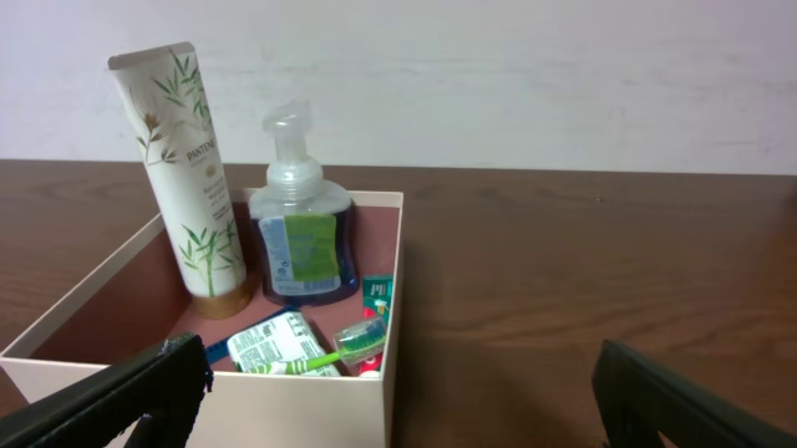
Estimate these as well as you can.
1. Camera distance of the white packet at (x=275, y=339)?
approx. 27.6 cm
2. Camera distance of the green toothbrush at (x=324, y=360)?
approx. 25.4 cm
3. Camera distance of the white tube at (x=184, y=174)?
approx. 26.6 cm
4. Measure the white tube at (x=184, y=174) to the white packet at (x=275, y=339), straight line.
approx. 12.6 cm
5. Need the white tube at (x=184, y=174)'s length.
approx. 20.1 cm
